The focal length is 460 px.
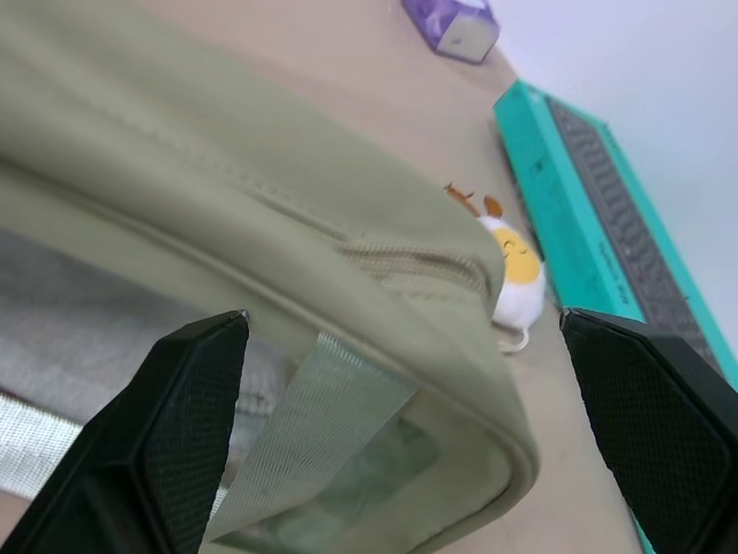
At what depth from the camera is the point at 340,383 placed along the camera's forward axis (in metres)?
0.102

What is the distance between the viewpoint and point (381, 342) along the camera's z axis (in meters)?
0.100

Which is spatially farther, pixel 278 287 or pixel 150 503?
pixel 278 287

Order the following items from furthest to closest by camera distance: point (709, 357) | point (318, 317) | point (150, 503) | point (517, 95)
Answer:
point (517, 95), point (709, 357), point (318, 317), point (150, 503)

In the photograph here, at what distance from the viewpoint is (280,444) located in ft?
0.365

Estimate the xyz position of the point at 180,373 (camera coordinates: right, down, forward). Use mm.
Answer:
(-28, 15, 69)

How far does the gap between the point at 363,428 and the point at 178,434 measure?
0.178 feet

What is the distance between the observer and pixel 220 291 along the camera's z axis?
0.101m

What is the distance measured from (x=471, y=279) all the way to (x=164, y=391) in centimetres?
9.8

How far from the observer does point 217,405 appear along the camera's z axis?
82mm

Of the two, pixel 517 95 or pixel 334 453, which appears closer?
pixel 334 453

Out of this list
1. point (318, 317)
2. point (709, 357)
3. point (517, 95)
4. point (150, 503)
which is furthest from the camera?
point (517, 95)

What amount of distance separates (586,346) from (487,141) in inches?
18.68

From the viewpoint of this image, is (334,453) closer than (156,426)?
No

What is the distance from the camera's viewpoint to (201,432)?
7.4cm

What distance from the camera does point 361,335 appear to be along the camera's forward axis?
10.0 cm

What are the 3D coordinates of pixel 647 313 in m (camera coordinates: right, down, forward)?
(0.236, 0.030, 0.373)

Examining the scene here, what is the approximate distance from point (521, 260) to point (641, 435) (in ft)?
0.899

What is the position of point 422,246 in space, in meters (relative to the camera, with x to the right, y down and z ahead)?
(0.017, -0.009, 0.129)

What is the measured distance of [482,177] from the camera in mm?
473

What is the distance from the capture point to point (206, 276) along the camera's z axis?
99 mm

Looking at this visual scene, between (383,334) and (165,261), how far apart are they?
5.1 cm
